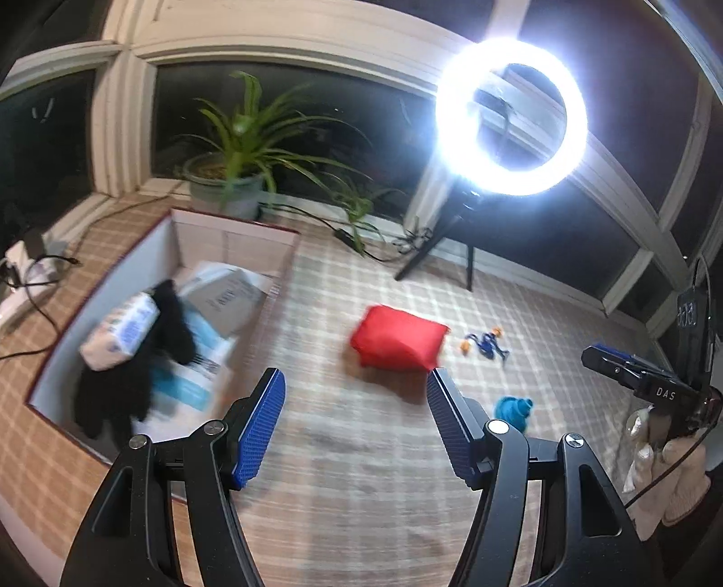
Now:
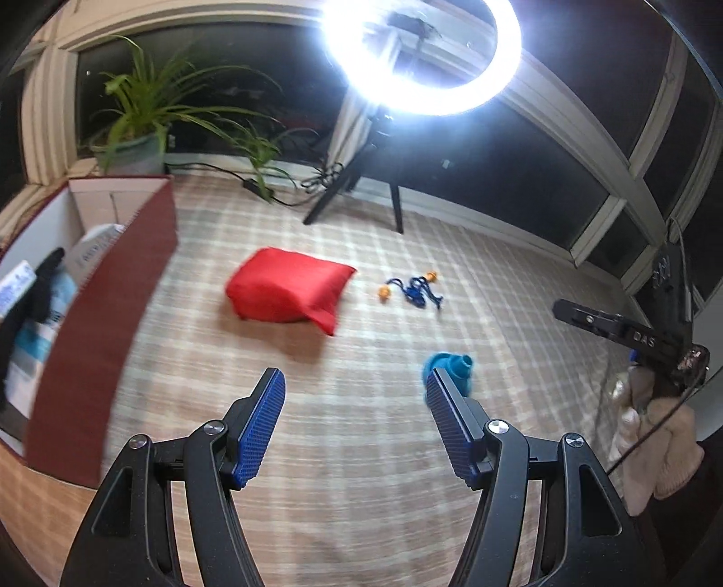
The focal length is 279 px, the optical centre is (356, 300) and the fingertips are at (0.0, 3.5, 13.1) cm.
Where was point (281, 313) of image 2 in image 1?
[399, 364]
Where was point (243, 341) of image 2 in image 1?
[368, 386]
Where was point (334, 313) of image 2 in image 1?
[434, 364]
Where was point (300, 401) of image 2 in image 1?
[414, 433]
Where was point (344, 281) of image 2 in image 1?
[441, 338]
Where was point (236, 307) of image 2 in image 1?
[361, 357]
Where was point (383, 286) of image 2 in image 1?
[464, 341]
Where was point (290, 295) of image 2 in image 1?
[407, 349]
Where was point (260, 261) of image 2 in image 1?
[379, 317]
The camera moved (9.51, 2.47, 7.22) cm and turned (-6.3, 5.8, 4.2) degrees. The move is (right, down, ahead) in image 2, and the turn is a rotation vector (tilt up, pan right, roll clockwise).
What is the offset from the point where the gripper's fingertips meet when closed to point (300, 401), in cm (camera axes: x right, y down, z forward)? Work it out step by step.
In image 1: (414, 433)
Lens distortion: too large to triangulate
Estimated depth ≈ 23.3 cm
Right of the camera ≈ -5.0 cm
Down from the camera ≈ 9.0 cm
From the fingertips = (right, down, depth) - fingertips = (-5.0, 9.0, 23.3) - (0.0, 3.5, 13.1) = (-5.0, 5.5, 10.2) cm
Would closing now pinch that exact spot? no
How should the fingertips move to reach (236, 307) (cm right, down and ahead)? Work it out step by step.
In image 1: (361, 357)
Lens distortion: too large to triangulate
Estimated depth ≈ 25.2 cm
Right of the camera ≈ -11.7 cm
Down from the camera ≈ 0.6 cm
From the fingertips = (right, down, depth) - fingertips = (-11.7, 0.6, 25.2) - (0.0, 3.5, 13.1) = (-11.7, -2.9, 12.1) cm
Would closing now pinch that exact spot? no
